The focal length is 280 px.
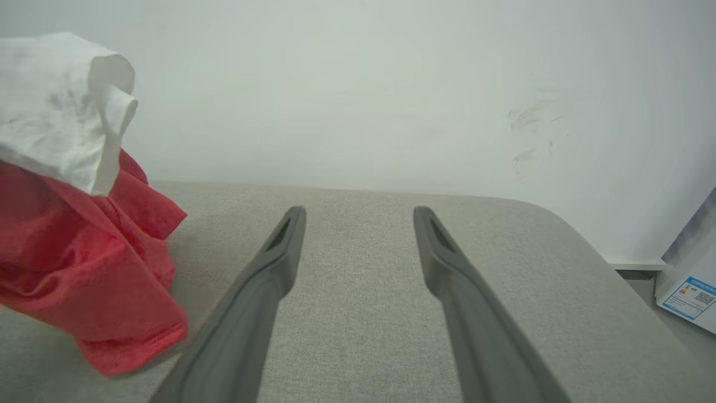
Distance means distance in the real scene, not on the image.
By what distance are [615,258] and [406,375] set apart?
83.4cm

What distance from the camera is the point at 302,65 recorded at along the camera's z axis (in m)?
0.522

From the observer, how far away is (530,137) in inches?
22.35

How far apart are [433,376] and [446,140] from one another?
471 millimetres

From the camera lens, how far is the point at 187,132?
0.602m

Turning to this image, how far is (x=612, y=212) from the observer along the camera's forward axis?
25.45 inches

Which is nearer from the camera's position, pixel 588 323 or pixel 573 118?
pixel 588 323

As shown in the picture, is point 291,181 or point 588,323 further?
point 291,181

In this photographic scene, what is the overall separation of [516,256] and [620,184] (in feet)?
1.660

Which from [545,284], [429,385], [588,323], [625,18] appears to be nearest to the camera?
[429,385]

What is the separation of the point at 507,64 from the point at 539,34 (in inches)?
2.74

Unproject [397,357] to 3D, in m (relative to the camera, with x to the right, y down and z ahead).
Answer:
(0.034, 0.134, 0.225)

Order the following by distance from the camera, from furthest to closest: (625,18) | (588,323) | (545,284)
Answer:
(625,18) > (545,284) > (588,323)

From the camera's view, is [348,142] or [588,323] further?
[348,142]

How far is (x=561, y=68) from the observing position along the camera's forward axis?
0.500 meters

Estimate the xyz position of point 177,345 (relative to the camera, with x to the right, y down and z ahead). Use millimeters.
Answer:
(-149, 123, 221)

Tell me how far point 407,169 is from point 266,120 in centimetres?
32.6

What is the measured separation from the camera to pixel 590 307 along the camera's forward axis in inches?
10.98

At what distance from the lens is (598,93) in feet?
1.695

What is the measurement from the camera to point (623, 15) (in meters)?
0.450

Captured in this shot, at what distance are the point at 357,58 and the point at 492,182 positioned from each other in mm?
400

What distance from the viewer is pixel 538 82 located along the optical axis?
1.688 ft

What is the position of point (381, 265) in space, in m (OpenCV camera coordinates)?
(0.028, 0.077, 0.309)
